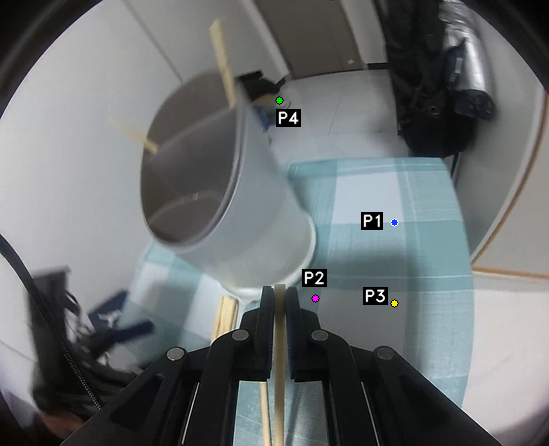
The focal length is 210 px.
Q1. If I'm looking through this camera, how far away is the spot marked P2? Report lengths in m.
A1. 0.180

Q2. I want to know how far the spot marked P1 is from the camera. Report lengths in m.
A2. 0.188

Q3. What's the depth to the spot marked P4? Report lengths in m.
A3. 1.429

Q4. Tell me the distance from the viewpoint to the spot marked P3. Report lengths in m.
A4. 0.149

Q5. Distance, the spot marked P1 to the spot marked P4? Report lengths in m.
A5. 1.648

